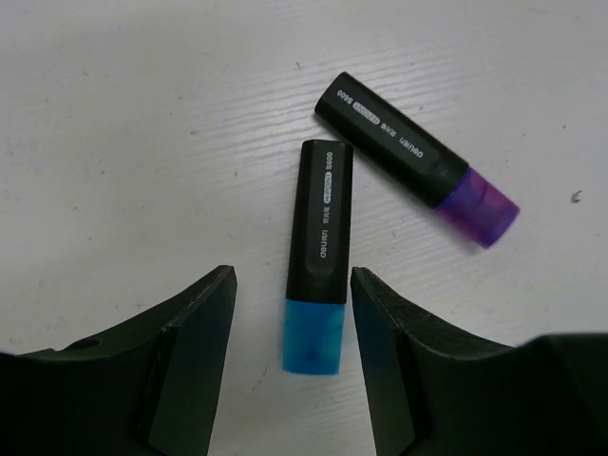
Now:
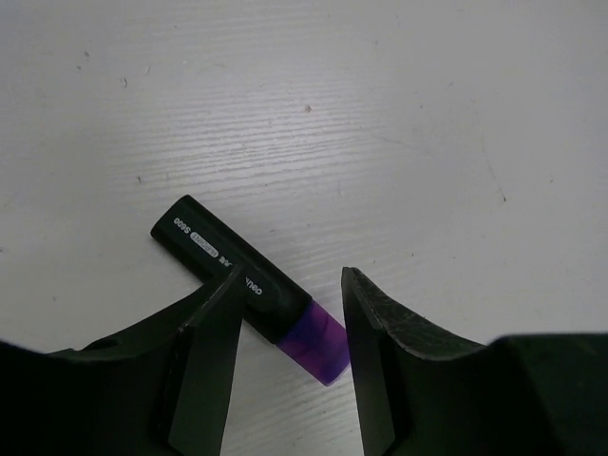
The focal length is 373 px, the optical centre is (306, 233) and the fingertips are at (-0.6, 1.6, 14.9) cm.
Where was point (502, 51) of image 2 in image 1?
out of view
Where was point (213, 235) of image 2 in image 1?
[373, 105]
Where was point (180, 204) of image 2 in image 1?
[340, 79]
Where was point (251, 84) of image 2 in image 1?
out of view
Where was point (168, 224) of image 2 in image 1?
[332, 97]
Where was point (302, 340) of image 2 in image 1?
[457, 208]
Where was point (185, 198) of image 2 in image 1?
[343, 74]
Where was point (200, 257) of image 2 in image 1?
[364, 126]
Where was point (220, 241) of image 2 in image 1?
[380, 110]
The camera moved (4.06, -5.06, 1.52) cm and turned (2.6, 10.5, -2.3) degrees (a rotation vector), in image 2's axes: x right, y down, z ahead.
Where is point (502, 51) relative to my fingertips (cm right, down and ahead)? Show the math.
Same point in image 1: out of view, so can't triangulate
Depth: about 21.8 cm
Right of the camera: about 11.6 cm
Down from the camera: about -10.8 cm
From the fingertips = (right, down, depth) - fingertips = (11.6, -10.8, 21.8) - (-0.6, 1.6, 14.9) = (12.2, -12.4, 6.9) cm
Between the fingers? no
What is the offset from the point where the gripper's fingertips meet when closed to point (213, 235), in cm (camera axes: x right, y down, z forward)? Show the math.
Same point in image 1: (373, 105)
Lens distortion: small
With the camera's turn undone = (373, 105) rotated by (-2.6, -10.5, 2.3) degrees = (308, 127)
Parallax in y = 127 - 235 = -108 px
Pixels from centre = 127 - 233 = -106 px
Depth = (focal length * move down - pixels from centre * move ahead) / parallax = (373 * (-5.06) - (-106) * 1.52) / (-108) = (-1887.38 - (-161.12)) / (-108) = -1726.26 / (-108) = 16.0 cm
Right of the camera = (x - centre x) * depth / focal length = (213 - 306) * 16.0 / 373 = -4.0 cm
Down from the camera = (y - centre y) * depth / focal length = (235 - 233) * 16.0 / 373 = 0.1 cm
From the fingertips = (right, down, depth) - fingertips = (-4.0, 0.1, 16.0) - (-0.6, 1.6, 14.9) = (-3.4, -1.5, 1.1) cm
Between the fingers? no
